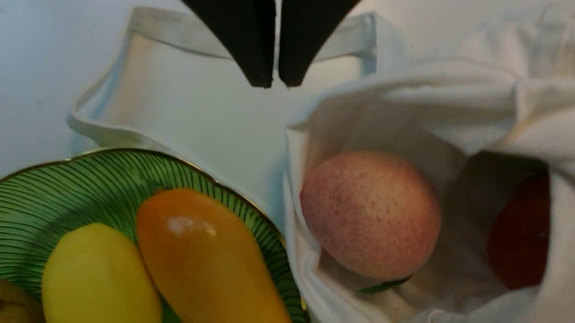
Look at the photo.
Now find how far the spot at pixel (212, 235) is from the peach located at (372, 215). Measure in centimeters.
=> 9.2 cm.
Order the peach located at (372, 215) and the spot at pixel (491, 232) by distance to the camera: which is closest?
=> The peach located at (372, 215).
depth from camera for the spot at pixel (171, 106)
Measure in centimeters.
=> 29.2 cm.
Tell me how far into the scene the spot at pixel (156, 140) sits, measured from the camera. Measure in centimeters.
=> 28.7 cm.
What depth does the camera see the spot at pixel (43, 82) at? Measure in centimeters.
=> 29.7 cm.
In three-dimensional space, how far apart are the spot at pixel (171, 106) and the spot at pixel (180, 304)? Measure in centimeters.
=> 13.7 cm.
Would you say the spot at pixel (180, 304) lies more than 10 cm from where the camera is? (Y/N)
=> Y.
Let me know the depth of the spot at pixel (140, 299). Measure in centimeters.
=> 22.9 cm.
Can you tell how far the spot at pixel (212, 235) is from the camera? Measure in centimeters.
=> 23.4 cm.
